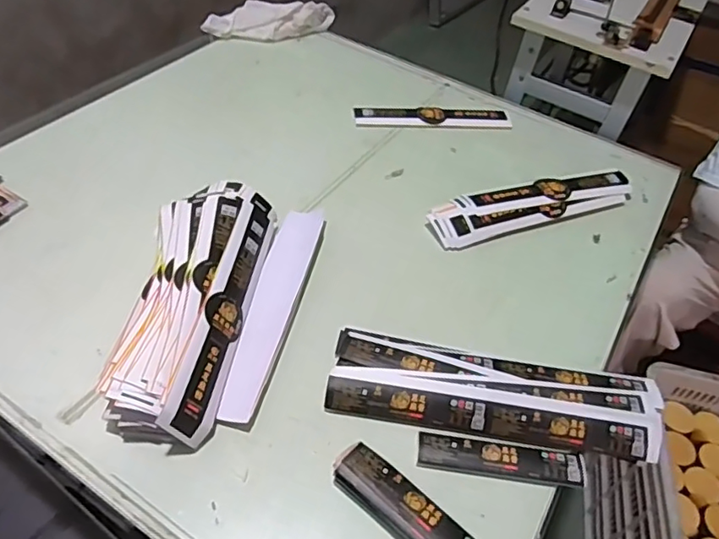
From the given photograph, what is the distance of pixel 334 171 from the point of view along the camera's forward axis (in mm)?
935

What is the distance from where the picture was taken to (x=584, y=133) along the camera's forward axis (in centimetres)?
112.5

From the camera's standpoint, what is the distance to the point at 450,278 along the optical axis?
0.80 meters

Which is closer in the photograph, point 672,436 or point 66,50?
point 672,436

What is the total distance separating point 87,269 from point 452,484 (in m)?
0.56

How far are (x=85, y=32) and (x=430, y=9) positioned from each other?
1.55 meters

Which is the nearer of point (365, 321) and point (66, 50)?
point (365, 321)

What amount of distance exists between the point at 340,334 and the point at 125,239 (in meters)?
0.35

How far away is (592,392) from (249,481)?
1.327 ft

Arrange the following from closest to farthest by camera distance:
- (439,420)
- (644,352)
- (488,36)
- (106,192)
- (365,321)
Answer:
(439,420)
(365,321)
(106,192)
(644,352)
(488,36)

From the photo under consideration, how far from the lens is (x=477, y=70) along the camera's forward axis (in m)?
2.25

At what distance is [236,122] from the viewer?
986 millimetres

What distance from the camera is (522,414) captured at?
640 millimetres

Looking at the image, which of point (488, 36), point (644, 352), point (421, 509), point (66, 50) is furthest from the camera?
point (488, 36)

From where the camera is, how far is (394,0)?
88.94 inches

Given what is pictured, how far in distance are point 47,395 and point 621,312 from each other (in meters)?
0.73

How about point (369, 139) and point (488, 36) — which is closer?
point (369, 139)

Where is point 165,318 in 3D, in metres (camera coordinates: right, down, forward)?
(-0.217, 0.055, 0.629)

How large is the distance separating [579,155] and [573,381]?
53.8cm

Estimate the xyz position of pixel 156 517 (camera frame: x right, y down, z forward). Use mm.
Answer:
(-199, 244, 552)

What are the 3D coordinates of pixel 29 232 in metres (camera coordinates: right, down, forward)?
(-0.461, -0.051, 0.783)

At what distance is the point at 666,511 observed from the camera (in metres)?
0.86

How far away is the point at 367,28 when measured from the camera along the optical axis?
2284 mm
